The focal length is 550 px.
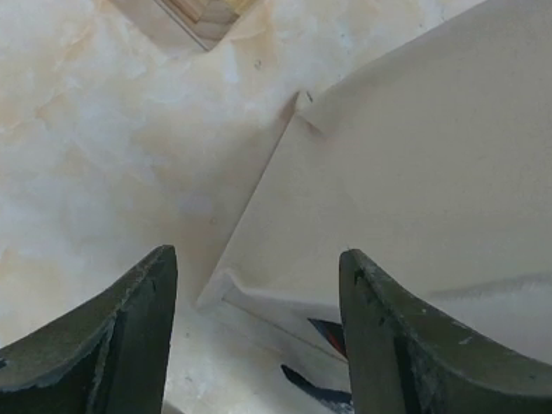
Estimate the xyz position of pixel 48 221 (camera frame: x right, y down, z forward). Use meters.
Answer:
(-0.117, 0.008, 0.276)

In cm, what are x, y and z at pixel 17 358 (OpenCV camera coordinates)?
(-3.7, 2.2, 7.7)

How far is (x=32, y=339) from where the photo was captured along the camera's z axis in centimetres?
8.8

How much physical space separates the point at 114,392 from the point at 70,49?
0.811ft

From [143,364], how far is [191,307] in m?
0.192

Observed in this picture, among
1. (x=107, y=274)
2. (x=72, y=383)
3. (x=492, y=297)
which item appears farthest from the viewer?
(x=107, y=274)

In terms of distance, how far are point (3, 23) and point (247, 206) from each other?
0.163m

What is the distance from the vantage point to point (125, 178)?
294 millimetres

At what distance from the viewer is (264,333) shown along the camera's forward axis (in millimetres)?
313

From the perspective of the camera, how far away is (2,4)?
27.8cm

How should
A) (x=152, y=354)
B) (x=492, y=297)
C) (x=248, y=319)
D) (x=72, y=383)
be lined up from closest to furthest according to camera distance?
(x=72, y=383) < (x=152, y=354) < (x=492, y=297) < (x=248, y=319)

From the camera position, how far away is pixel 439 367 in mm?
72

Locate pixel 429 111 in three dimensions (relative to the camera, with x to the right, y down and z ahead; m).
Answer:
(0.056, -0.035, 0.203)

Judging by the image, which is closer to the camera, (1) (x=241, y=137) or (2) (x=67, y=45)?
(2) (x=67, y=45)

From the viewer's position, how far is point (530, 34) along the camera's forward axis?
0.562 ft

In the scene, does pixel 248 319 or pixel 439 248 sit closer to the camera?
pixel 439 248

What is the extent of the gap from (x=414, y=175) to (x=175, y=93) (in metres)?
0.162

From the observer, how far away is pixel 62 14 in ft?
0.951

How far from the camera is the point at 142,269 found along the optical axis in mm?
127

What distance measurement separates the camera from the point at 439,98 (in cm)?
20.0

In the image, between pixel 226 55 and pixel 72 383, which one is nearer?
pixel 72 383

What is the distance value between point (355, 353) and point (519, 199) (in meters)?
0.067

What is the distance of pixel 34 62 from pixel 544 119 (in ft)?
0.802
